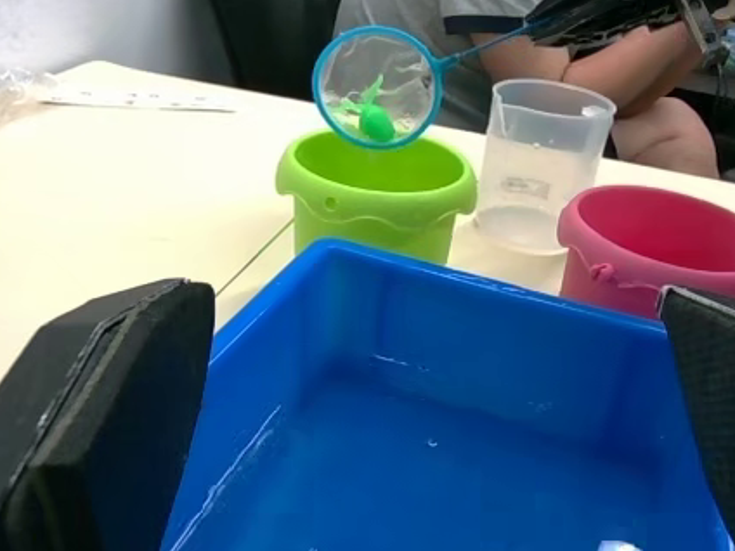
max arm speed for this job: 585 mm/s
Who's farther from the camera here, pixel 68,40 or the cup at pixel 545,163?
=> pixel 68,40
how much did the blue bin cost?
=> can't tell the price of the bin from a photo.
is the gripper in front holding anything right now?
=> no, nothing can be seen between the dark fingers at the left and right edges.
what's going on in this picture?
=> a small net with a green toy in it is held over a green bucket on a pale table, with a blue bin in front, a pink bucket and a clear plastic beaker nearby, and a person sitting behind.
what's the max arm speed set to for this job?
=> it's set to 585 mm/s.
